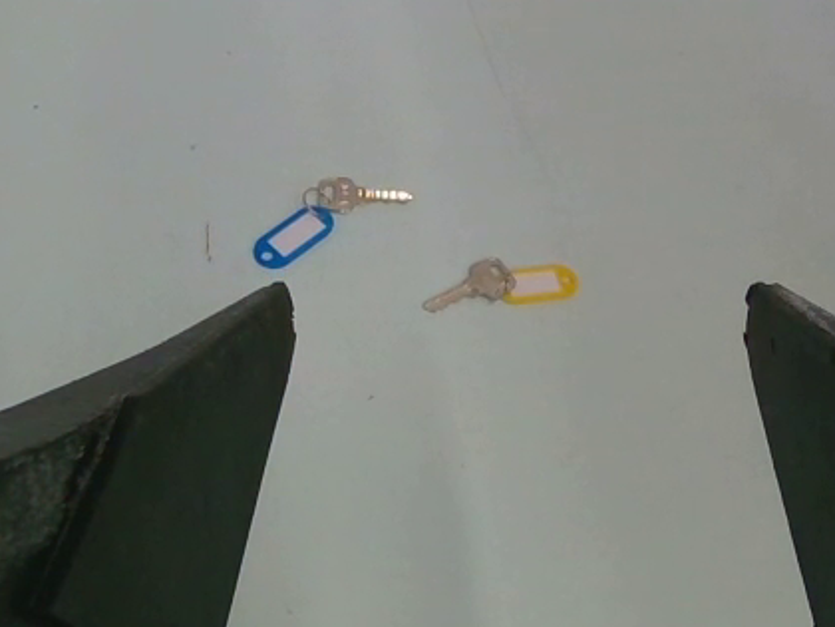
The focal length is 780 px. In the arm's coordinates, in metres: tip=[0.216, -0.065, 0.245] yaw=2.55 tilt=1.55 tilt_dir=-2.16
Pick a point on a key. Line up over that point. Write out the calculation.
Key: at (490, 279)
Spot straight below the gripper: (406, 595)
Offset right in the picture ≈ 0.032 m
Offset up in the picture ≈ 0.166 m
Picture right, in the arm's axes = (cos(yaw), sin(yaw)) = (cos(2.55), sin(2.55)) = (-0.830, 0.558)
Picture up, in the arm's axes = (-sin(yaw), cos(yaw)) = (-0.558, -0.830)
Move = offset right · picture right + offset up · picture up = 0.032 · (-0.830, 0.558) + 0.166 · (-0.558, -0.830) = (-0.119, -0.120) m
Goal = tip + move = (0.216, -0.065) + (-0.119, -0.120) = (0.097, -0.185) m
Distance to move = √((-0.119)² + (-0.120)²) = 0.169 m
Already lined up (within 0.02 m)? 0.169 ≥ 0.02, so no
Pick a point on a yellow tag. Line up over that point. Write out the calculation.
Yellow tag: at (539, 283)
Spot straight below the gripper: (406, 595)
Offset right in the picture ≈ 0.060 m
Offset up in the picture ≈ 0.167 m
Picture right, in the arm's axes = (cos(yaw), sin(yaw)) = (cos(2.55), sin(2.55)) = (-0.830, 0.558)
Picture up, in the arm's axes = (-sin(yaw), cos(yaw)) = (-0.558, -0.830)
Move = offset right · picture right + offset up · picture up = 0.060 · (-0.830, 0.558) + 0.167 · (-0.558, -0.830) = (-0.143, -0.105) m
Goal = tip + move = (0.216, -0.065) + (-0.143, -0.105) = (0.073, -0.170) m
Distance to move = √((-0.143)² + (-0.105)²) = 0.177 m
Already lined up (within 0.02 m)? 0.177 ≥ 0.02, so no
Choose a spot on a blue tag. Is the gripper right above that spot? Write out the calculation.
Blue tag: at (309, 227)
Spot straight below the gripper: (406, 595)
Offset right in the picture ≈ -0.072 m
Offset up in the picture ≈ 0.184 m
Picture right, in the arm's axes = (cos(yaw), sin(yaw)) = (cos(2.55), sin(2.55)) = (-0.830, 0.558)
Picture up, in the arm's axes = (-sin(yaw), cos(yaw)) = (-0.558, -0.830)
Move = offset right · picture right + offset up · picture up = -0.072 · (-0.830, 0.558) + 0.184 · (-0.558, -0.830) = (-0.043, -0.193) m
Goal = tip + move = (0.216, -0.065) + (-0.043, -0.193) = (0.173, -0.258) m
Distance to move = √((-0.043)² + (-0.193)²) = 0.198 m
Lined up (within 0.02 m)? 0.198 ≥ 0.02, so no
